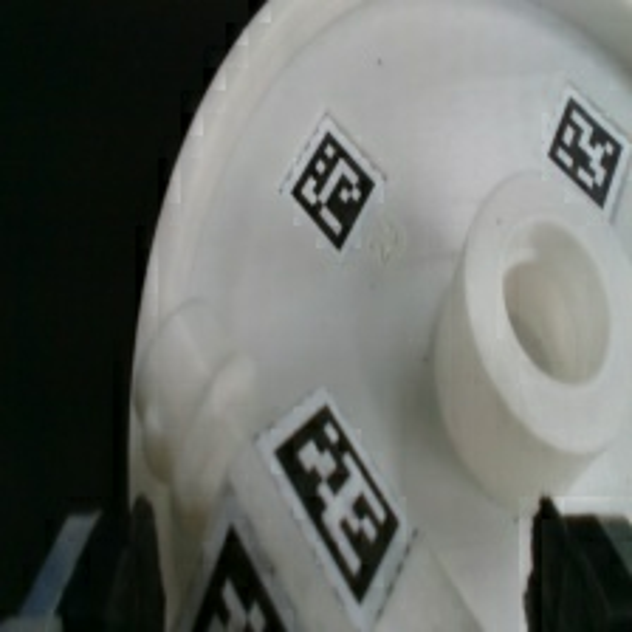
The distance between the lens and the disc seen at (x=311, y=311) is 13 cm.
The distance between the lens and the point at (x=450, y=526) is 12 cm.
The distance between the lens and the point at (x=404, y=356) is 13 cm.
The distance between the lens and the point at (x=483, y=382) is 10 cm.
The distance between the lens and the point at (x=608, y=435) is 10 cm.
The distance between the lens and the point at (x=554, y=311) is 12 cm.
